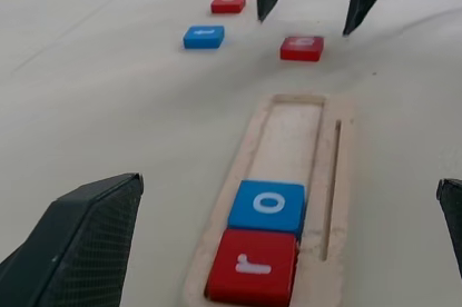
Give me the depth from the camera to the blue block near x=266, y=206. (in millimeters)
Maybe 184 mm.
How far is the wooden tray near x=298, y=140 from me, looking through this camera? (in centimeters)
Somewhere near 23.5 cm.
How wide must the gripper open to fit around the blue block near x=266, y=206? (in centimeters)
My estimate is 3.0 cm.
